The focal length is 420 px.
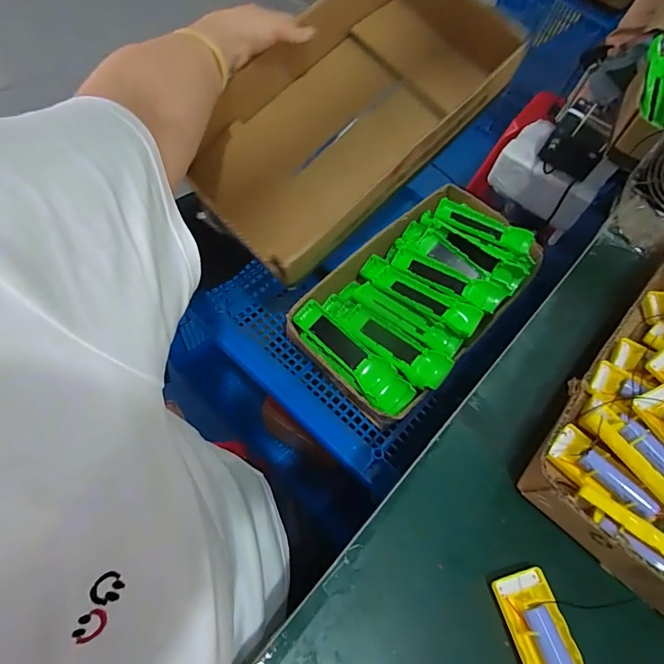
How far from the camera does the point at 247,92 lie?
52.4cm

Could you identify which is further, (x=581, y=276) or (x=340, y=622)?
(x=581, y=276)

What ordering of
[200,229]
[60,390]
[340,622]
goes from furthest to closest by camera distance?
[200,229]
[340,622]
[60,390]

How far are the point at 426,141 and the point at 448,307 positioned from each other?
23.2 centimetres

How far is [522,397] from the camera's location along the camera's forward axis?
1.453 feet

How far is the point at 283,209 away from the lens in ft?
1.845

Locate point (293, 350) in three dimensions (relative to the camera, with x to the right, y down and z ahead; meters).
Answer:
(-0.060, 0.028, 0.655)

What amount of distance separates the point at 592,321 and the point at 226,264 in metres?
0.538

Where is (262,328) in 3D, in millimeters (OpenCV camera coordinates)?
(-111, -6, 674)

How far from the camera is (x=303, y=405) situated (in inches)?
24.27

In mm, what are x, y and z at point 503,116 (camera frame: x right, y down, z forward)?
(682, -858, 1648)

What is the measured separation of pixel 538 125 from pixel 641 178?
20.55 inches

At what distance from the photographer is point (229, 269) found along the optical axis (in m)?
0.703

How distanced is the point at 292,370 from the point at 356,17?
0.491 metres

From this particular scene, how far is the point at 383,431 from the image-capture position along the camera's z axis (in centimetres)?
60.6

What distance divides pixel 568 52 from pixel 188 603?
1861mm

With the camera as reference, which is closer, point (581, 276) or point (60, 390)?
point (60, 390)

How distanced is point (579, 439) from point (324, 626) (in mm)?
272

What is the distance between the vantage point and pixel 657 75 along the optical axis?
2.022 feet

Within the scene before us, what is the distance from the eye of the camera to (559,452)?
0.382m

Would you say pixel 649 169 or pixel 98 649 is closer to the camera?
pixel 98 649

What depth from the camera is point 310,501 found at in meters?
1.031

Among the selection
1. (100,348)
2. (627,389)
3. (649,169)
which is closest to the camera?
(100,348)
